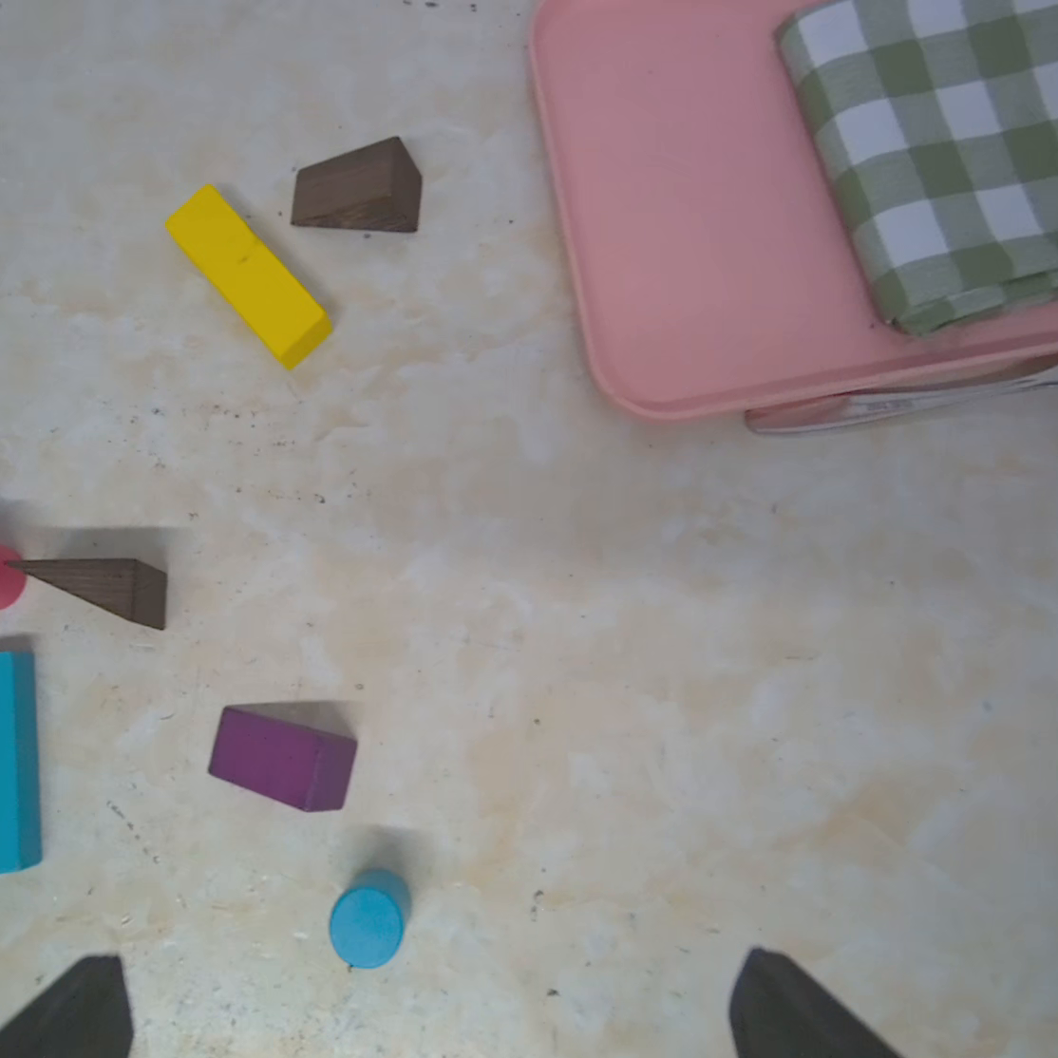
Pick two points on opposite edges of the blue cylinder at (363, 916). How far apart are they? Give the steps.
Actual size ≈ 2.8 cm
Opposite edges: (334, 908), (405, 929)
Size in pixels = √((405 − 334)² + (929 − 908)²) = 74 px
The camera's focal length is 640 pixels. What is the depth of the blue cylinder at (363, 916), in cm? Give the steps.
Distance from the camera = focal length × actual size / size in pixels = 640 × 2.8 / 74 = 24.2 cm
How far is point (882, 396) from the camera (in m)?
0.286
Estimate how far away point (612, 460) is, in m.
0.294
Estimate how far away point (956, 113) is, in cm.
28.6
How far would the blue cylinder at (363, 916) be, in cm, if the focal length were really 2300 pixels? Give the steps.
Distance from the camera = focal length × actual size / size in pixels = 2300 × 2.8 / 74 = 87.0 cm
